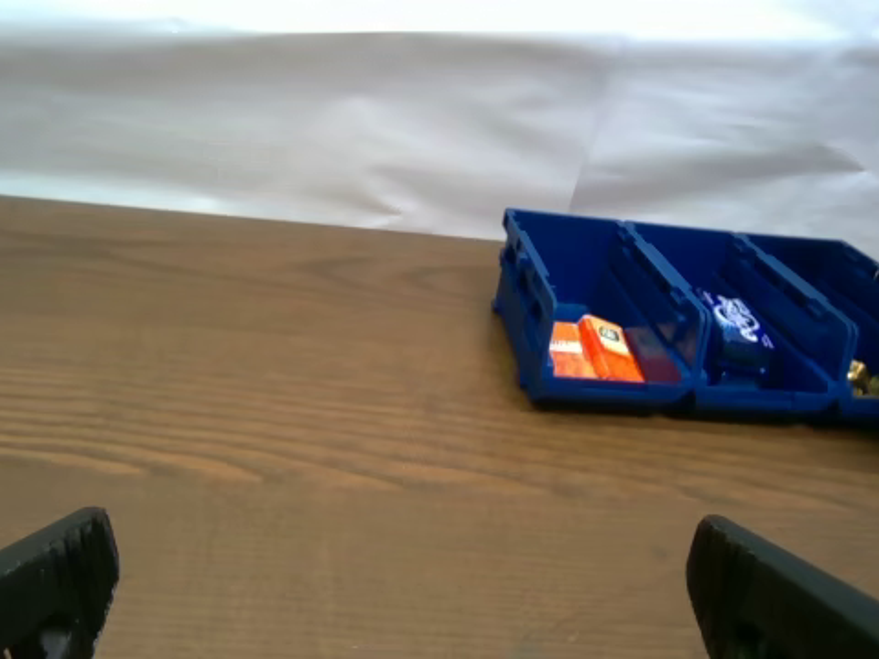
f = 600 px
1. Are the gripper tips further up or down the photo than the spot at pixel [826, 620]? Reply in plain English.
In the photo, the gripper tips appear further up.
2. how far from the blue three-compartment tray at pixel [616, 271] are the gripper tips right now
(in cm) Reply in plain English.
Approximately 41.3 centimetres.
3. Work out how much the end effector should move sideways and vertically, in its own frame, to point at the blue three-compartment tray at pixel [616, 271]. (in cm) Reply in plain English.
Move the gripper 15.2 centimetres right and 9.1 centimetres down.
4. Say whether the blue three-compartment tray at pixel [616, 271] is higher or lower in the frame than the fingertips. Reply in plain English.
The blue three-compartment tray at pixel [616, 271] is higher in the frame.
